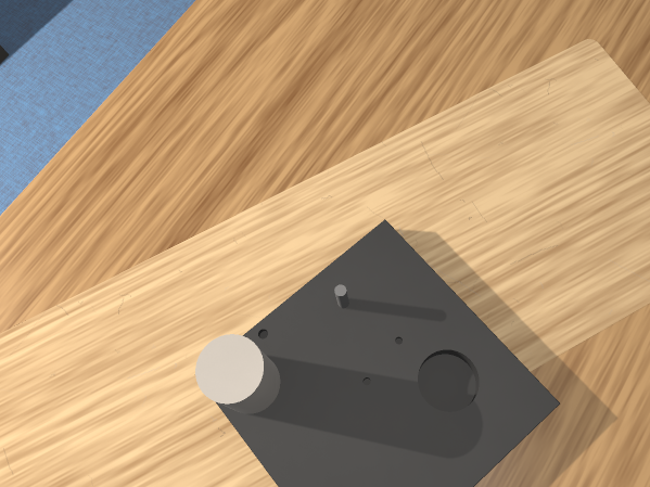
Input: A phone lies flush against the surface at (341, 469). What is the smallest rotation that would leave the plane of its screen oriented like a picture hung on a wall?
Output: 90 degrees
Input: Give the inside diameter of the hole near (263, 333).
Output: 0.7 centimeters
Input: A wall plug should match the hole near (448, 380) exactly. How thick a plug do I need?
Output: 4.2 centimeters
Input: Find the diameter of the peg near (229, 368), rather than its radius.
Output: 4.1 centimeters
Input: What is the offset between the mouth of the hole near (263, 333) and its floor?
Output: 0.7 centimeters
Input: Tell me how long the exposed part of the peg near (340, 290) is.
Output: 3.3 centimeters
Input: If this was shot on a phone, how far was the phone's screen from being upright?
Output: 70 degrees
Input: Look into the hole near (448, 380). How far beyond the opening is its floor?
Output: 1.7 centimeters
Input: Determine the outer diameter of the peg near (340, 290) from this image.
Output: 0.8 centimeters
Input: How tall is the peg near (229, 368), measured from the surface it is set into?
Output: 6.4 centimeters
